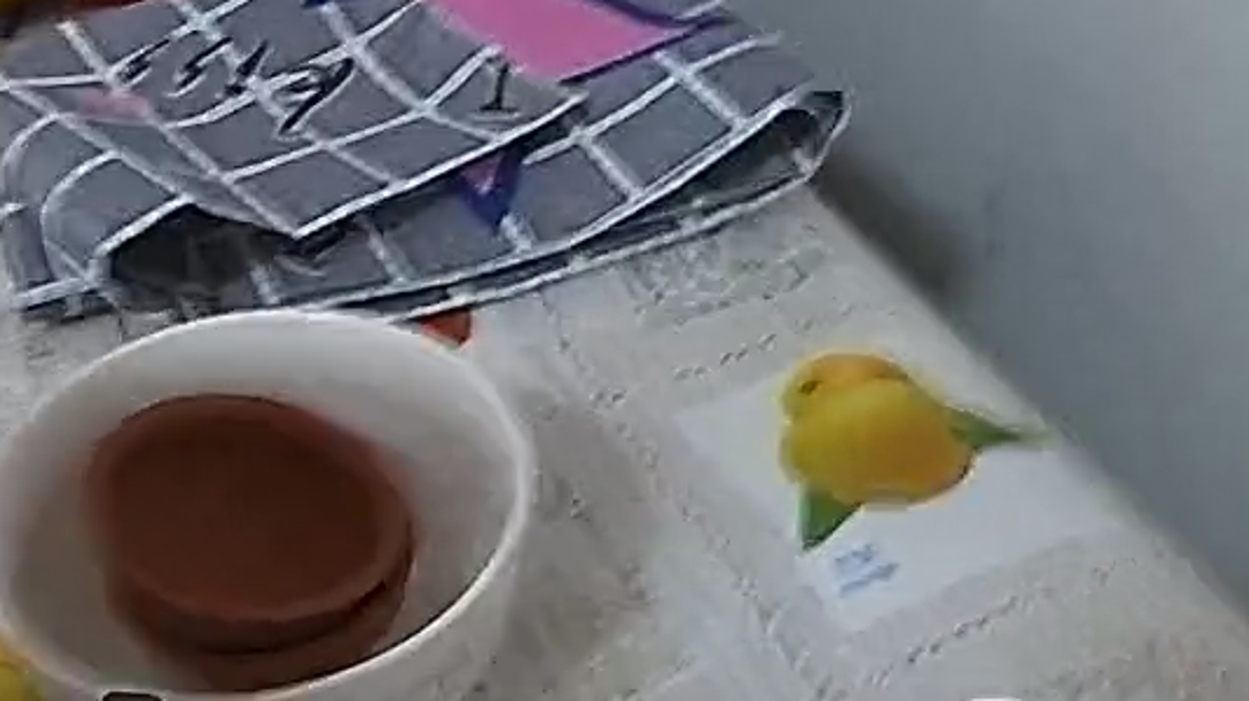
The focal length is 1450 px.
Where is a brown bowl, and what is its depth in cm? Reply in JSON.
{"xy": [242, 519], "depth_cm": 30.7}
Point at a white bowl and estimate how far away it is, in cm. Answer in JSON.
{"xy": [447, 435], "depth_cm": 32.9}
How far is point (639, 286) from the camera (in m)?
0.44
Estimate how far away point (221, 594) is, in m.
0.28
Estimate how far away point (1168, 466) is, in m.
0.53
